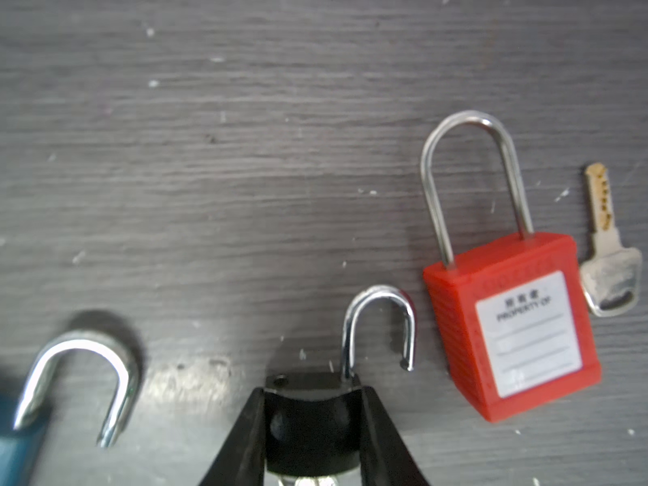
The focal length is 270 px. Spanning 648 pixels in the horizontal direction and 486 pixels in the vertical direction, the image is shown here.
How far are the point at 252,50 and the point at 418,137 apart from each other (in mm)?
61

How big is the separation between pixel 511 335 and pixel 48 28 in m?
0.165

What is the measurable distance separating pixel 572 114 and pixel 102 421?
0.195 metres

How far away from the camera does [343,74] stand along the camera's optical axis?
0.090 metres

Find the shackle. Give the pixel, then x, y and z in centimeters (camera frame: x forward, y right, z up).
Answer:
[379, 324], at (10.0, 2.0, -2.8)

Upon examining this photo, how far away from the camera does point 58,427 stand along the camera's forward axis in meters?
0.093

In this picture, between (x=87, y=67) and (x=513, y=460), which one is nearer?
(x=87, y=67)

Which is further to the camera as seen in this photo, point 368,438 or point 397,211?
point 397,211

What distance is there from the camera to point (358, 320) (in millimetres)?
99

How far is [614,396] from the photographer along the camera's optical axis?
11.2cm

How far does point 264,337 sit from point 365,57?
96 mm

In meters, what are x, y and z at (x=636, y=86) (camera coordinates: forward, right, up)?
(0.100, 0.108, 0.051)

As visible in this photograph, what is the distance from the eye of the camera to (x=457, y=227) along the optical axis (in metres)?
0.099

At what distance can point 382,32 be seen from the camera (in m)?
0.090

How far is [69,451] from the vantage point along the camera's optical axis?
0.308 feet

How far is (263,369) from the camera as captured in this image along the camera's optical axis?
9.8 cm

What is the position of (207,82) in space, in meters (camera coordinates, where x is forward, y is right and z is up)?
(0.087, -0.037, 0.048)

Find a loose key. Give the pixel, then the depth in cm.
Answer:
(610, 260), 10.4 cm

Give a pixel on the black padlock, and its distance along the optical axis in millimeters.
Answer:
(311,424), 82 millimeters
